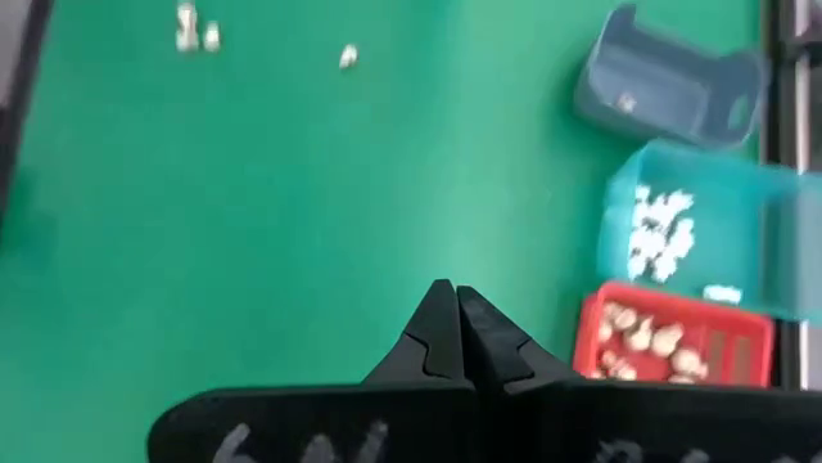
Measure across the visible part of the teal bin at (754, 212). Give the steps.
Physical span ≈ 12.5 cm
Edge pixels: (707, 284), (735, 157)
Apparent span = √((735 - 707)² + (284 - 157)²) = 130 px
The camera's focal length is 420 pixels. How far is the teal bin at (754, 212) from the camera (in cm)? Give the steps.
Distance from the camera = focal length × physical span / apparent span = 420 × 12.5 / 130 = 40.4 cm
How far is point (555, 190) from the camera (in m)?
0.415
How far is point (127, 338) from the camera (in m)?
0.365
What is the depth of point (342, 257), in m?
0.389
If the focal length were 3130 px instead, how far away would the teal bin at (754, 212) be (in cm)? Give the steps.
Distance from the camera = focal length × physical span / apparent span = 3130 × 12.5 / 130 = 301.0 cm
